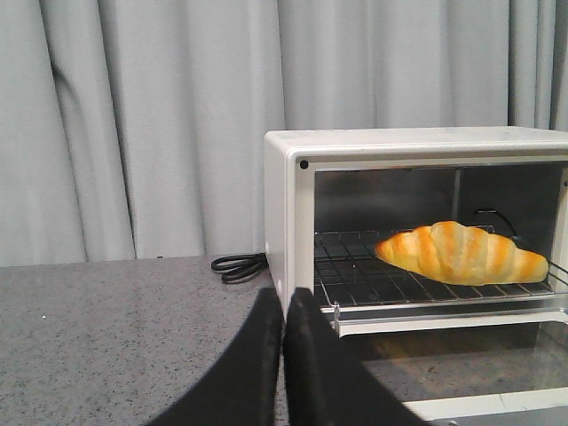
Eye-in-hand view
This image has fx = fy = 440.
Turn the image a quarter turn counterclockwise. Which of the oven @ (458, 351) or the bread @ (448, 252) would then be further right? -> the oven
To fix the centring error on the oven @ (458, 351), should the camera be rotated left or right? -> right
